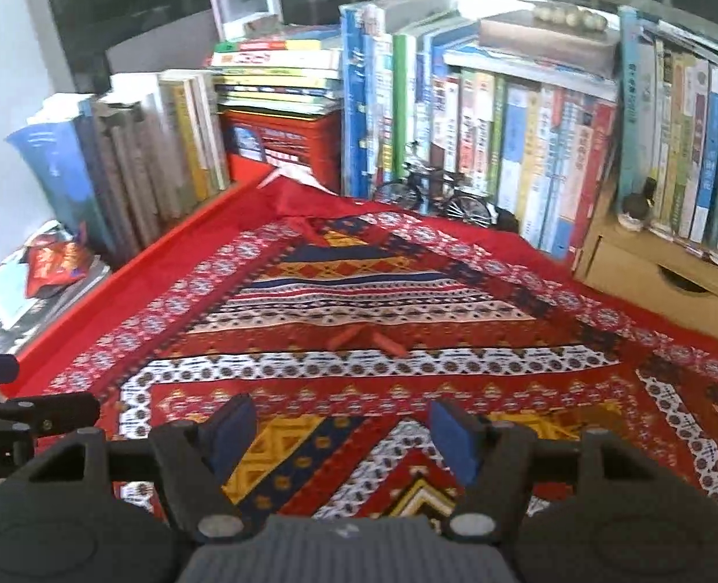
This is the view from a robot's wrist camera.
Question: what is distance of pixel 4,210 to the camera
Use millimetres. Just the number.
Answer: 521

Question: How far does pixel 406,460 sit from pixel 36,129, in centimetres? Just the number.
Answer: 62.3

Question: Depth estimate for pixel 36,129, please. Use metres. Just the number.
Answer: 0.443

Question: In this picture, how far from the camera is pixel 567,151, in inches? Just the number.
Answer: 17.2

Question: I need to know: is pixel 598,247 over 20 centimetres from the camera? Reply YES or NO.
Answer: YES.

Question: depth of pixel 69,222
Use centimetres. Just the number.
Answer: 56.0

